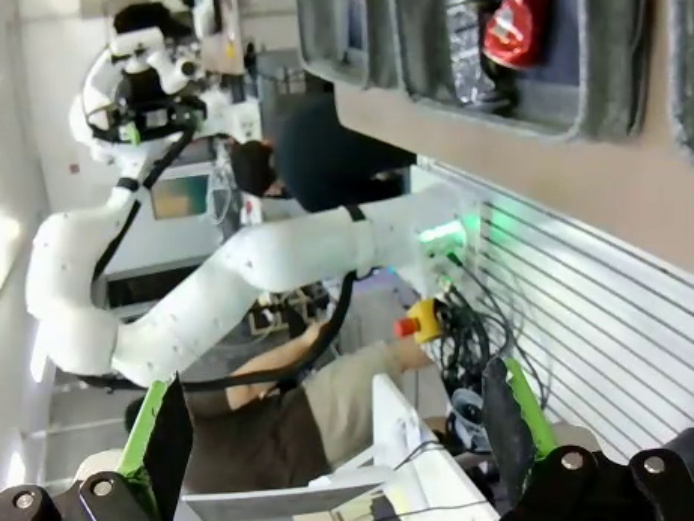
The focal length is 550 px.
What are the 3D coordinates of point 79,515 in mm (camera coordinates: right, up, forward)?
(-51, -50, 90)

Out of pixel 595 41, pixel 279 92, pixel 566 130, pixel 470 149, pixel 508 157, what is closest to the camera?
pixel 595 41

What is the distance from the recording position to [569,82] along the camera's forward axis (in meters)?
0.448

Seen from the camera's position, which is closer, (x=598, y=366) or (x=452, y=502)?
(x=598, y=366)

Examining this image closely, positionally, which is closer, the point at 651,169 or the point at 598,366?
the point at 651,169

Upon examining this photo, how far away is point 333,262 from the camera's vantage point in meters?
0.879

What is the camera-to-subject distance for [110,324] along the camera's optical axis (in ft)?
2.618

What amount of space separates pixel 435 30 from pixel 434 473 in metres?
0.792

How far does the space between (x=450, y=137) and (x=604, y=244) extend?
0.239 meters

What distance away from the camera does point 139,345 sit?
0.797 m

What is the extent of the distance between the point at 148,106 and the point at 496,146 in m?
0.495

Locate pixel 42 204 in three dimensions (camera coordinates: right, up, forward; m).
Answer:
(-2.875, 0.519, 4.660)

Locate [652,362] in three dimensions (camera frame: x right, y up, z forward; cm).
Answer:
(37.4, -12.6, 59.6)

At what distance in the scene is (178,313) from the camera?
82.2 cm

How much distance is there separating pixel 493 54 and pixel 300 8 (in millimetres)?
491

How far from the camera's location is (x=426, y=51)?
58.5cm

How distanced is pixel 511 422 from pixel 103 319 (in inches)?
31.17

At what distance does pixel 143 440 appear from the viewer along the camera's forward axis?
0.361 feet

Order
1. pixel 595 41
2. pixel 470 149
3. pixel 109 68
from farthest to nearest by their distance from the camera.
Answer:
pixel 109 68 → pixel 470 149 → pixel 595 41

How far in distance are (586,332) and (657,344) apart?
128mm

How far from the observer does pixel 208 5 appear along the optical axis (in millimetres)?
2236

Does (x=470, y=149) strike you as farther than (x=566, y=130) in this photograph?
Yes

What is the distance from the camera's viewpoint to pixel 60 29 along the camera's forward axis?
4.538 metres
